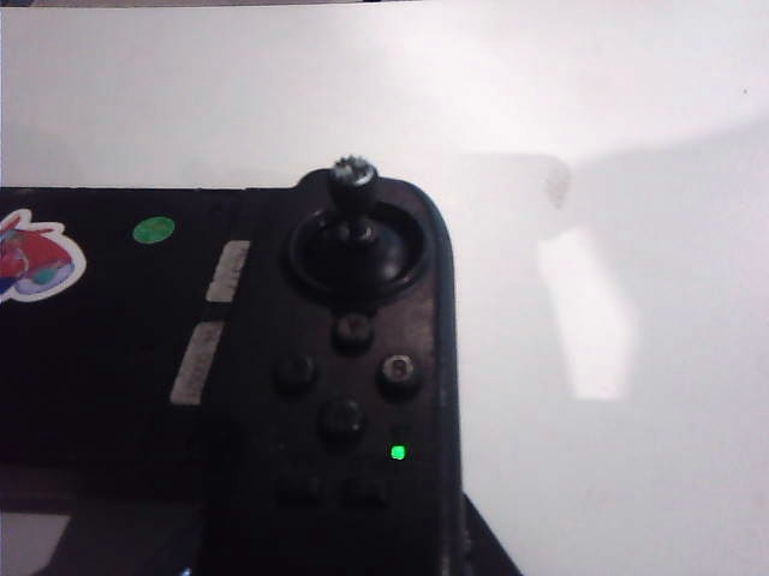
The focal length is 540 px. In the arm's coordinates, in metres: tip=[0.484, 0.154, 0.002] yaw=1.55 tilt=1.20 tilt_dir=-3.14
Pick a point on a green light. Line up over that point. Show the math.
Green light: pixel (395, 453)
Where the gripper would land: (340, 498)
Gap right in the image ~ 0.010 m
Gap up in the image ~ 0.003 m
Image right, in the arm's axes = (cos(yaw), sin(yaw)) = (cos(1.55), sin(1.55)) = (0.021, 1.000)
Image up, in the arm's axes = (-sin(yaw), cos(yaw)) = (-1.000, 0.021)
Move = gap right * image right + gap up * image up = 0.010 * (0.021, 1.000) + 0.003 * (-1.000, 0.021) = (-0.003, 0.010) m
Target = tip + move = (0.484, 0.154) + (-0.003, 0.010) = (0.481, 0.164) m
Distance to move = sqrt((-0.003)**2 + 0.010**2) = 0.010 m
Lined up before moving (within 0.02 m)? 0.010 < 0.02, so yes
